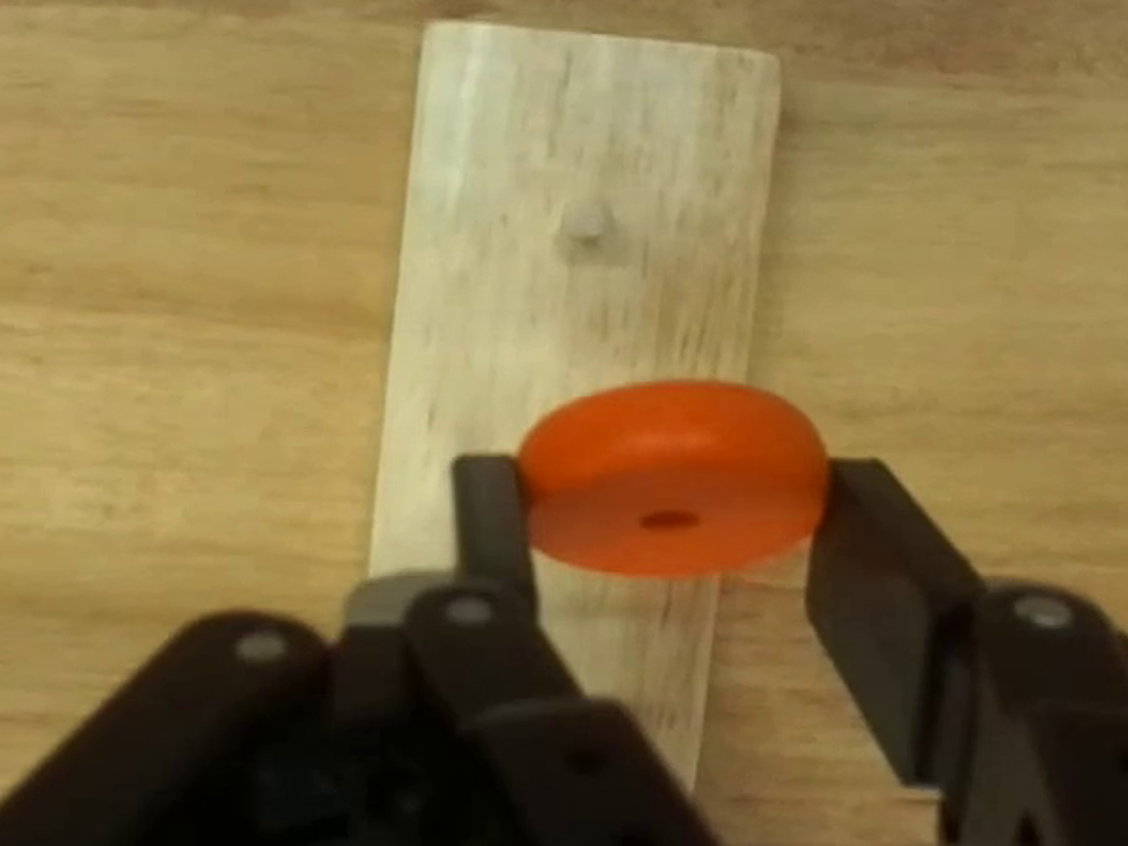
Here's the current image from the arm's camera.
Estimate depth: the orange disk at (x=675, y=469). Answer: ~154 mm
Can I get the width of the orange disk at (x=675, y=469)? Answer: ~35 mm
